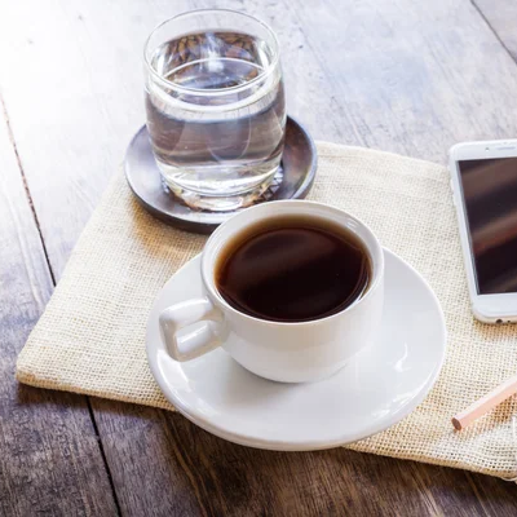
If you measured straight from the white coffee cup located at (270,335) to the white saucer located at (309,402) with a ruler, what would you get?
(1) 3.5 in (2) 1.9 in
(2)
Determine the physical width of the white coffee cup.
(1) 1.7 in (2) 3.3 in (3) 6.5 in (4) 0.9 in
(2)
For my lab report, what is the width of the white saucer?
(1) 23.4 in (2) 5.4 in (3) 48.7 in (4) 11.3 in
(2)
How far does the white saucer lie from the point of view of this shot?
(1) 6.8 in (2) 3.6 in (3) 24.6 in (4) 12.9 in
(3)
